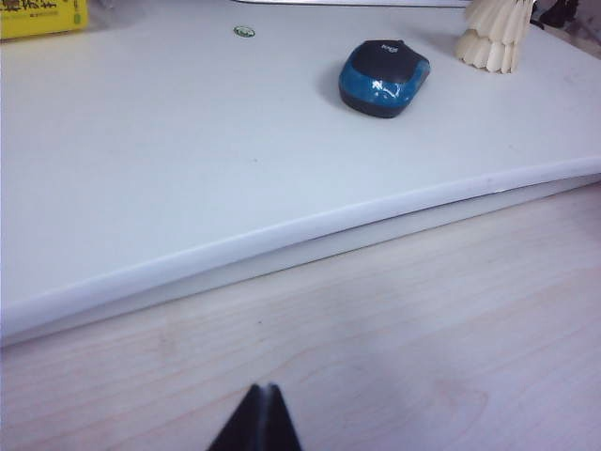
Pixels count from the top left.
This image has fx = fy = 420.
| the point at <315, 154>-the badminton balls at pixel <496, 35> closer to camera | point at <315, 154> |
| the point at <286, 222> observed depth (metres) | 0.21 |
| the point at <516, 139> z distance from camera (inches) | 12 |
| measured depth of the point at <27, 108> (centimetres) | 24 |
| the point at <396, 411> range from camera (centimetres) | 21 |
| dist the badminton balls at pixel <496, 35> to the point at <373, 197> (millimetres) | 244 |
